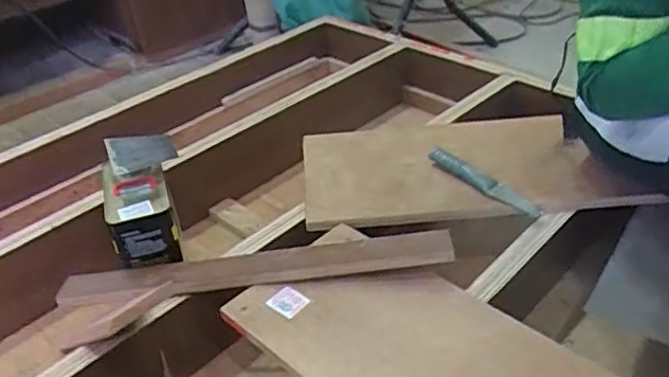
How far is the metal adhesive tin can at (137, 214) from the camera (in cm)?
87.9
